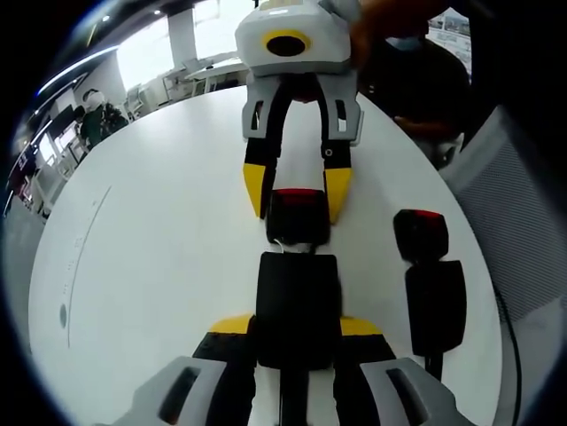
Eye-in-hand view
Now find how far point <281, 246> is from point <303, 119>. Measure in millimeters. 244
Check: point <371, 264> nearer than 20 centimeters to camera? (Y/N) Y.
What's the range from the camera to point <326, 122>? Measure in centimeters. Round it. 13
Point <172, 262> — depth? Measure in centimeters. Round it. 15
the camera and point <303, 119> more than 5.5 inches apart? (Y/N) Y.
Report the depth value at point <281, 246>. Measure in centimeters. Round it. 16
